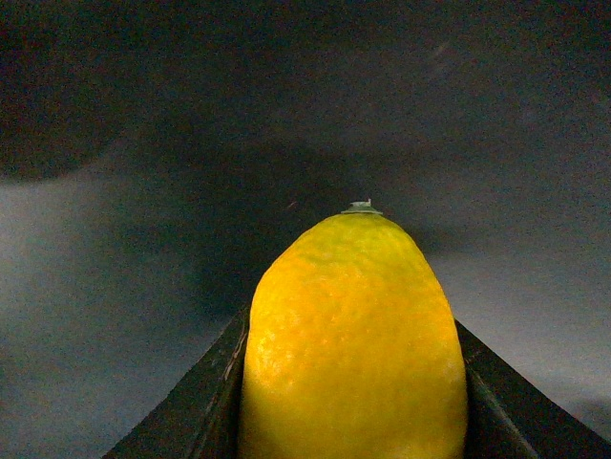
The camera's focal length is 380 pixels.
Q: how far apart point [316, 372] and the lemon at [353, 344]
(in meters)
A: Best guess: 0.008 meters.
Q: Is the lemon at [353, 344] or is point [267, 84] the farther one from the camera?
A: The farther one is point [267, 84].
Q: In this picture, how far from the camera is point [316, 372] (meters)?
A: Close to 0.067 meters.
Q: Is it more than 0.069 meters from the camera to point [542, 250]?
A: Yes.
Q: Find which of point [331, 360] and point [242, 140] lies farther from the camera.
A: That's point [242, 140].
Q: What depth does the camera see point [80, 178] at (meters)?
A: Its depth is about 0.152 meters.
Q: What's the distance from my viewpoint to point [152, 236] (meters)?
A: It's 0.151 meters away.
